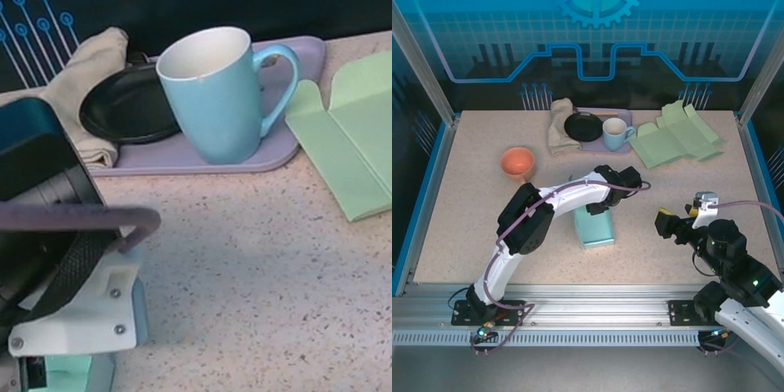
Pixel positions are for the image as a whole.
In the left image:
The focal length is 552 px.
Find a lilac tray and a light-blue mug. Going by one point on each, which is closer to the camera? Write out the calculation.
Lilac tray: pixel (260, 153), depth ≈ 51.1 cm
Light-blue mug: pixel (211, 84), depth ≈ 44.5 cm
Compare the depths: 44.5 < 51.1
Answer: light-blue mug
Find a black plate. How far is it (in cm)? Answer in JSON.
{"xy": [134, 111], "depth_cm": 61.4}
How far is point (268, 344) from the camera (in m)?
0.376
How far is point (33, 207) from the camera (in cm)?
17.2
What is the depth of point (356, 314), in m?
0.370
